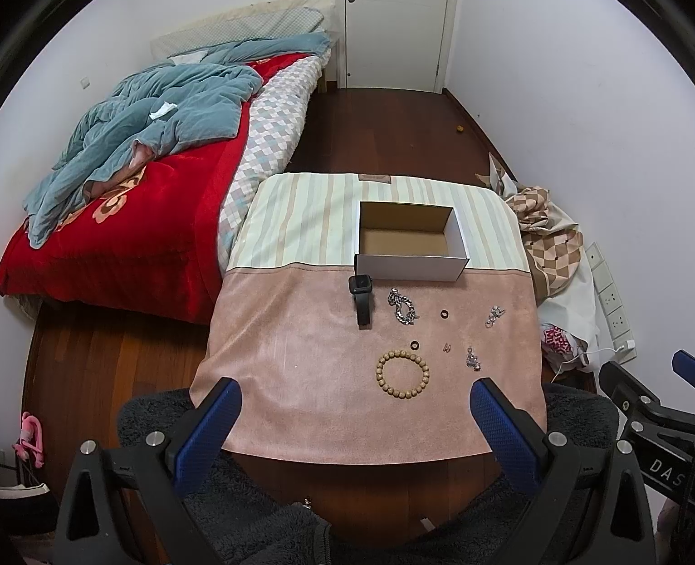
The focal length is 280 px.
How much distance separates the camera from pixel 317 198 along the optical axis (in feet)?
1.892

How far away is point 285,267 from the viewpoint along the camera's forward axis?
484mm

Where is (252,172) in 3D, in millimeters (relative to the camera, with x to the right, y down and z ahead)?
(-230, -269, 612)

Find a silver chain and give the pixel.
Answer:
(402, 306)

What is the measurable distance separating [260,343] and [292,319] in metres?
0.065

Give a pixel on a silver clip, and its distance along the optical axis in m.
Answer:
[494,316], 0.432 m

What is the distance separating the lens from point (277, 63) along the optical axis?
3.746 ft

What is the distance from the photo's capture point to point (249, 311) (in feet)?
1.442

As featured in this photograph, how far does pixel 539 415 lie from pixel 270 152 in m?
0.844

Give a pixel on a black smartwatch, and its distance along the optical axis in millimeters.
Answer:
[361, 299], 405 millimeters

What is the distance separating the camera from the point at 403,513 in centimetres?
58.6

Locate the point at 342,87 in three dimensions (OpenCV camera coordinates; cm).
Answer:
(-5.8, -174.8, 204.5)

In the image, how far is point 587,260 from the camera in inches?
29.38

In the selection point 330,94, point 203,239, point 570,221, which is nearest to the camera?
point 203,239

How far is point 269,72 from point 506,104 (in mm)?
1281

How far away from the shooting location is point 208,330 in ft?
2.939

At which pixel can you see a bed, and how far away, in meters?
[139, 208], 0.519 meters

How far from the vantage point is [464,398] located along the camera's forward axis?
0.364 m

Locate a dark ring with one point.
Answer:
(444, 313)

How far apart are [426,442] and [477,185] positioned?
4.484 feet

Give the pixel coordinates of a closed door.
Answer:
[397,36]

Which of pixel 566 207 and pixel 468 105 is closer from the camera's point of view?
pixel 566 207

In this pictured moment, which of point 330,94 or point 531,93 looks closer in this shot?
point 531,93
